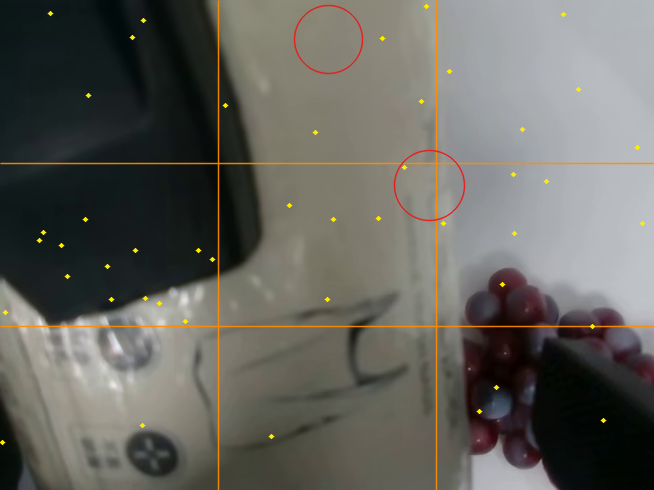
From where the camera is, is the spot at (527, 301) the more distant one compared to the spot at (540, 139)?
no
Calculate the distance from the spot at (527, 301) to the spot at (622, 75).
Roughly 15.4 centimeters.
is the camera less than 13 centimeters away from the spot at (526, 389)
no
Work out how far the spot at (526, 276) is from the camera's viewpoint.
Approximately 33.5 centimeters.
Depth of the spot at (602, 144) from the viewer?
About 34.8 centimeters from the camera.
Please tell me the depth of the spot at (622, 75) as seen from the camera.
Maybe 35.6 centimeters.
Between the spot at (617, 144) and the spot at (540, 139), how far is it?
That's roughly 4.1 centimeters.
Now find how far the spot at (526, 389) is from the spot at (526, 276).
7.3 centimeters or so.
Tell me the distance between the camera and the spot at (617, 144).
Roughly 34.7 centimeters from the viewpoint.
